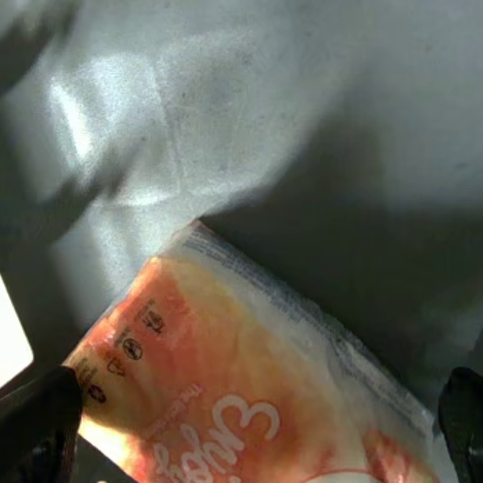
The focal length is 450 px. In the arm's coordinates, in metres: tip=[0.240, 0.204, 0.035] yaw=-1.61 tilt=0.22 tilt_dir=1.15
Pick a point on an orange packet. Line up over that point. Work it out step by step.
Orange packet: at (227, 387)
Spot straight below the gripper: (254, 393)
Gap right in the picture ~ -0.003 m
Gap up in the picture ~ 0.008 m
Picture right, in the arm's axes = (cos(yaw), sin(yaw)) = (cos(-1.61), sin(-1.61)) = (-0.039, -0.999)
Picture up, in the arm's axes = (-sin(yaw), cos(yaw)) = (0.999, -0.039)
Move = gap right * picture right + gap up * picture up = -0.003 * (-0.039, -0.999) + 0.008 * (0.999, -0.039) = (0.008, 0.003) m
Goal = tip + move = (0.240, 0.204) + (0.008, 0.003) = (0.248, 0.207) m
Length of the move = sqrt(0.008**2 + 0.003**2) = 0.009 m
Lined up before the move (within 0.02 m)? 0.009 < 0.02, so yes
